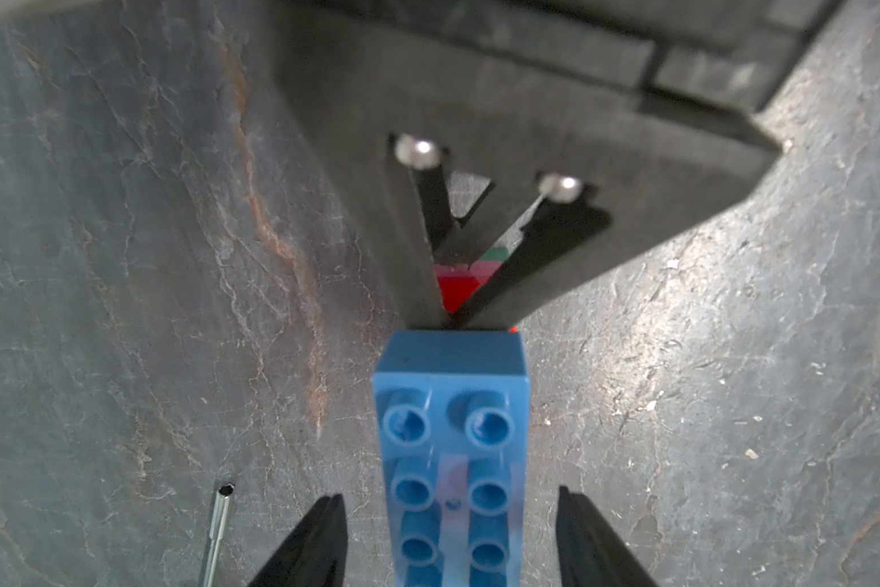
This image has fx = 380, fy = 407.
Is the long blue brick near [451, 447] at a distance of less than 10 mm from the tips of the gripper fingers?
no
